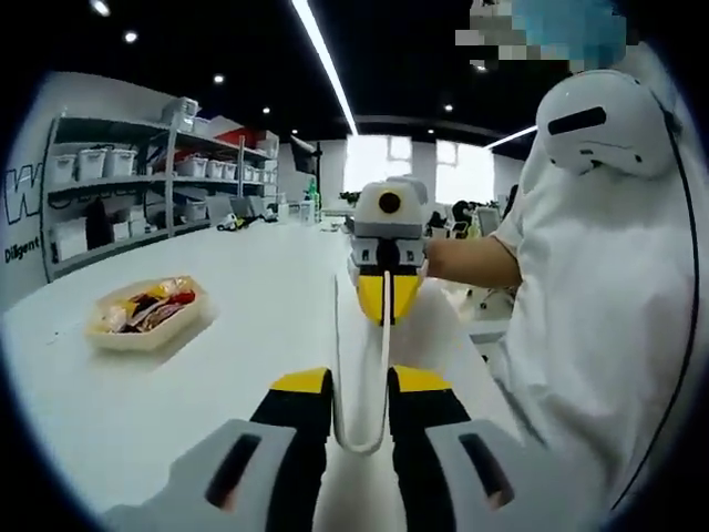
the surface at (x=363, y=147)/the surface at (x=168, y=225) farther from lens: surface at (x=363, y=147)
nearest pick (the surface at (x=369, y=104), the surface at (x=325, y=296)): surface at (x=325, y=296)
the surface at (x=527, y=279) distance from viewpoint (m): 0.2
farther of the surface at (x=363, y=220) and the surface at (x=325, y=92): surface at (x=325, y=92)
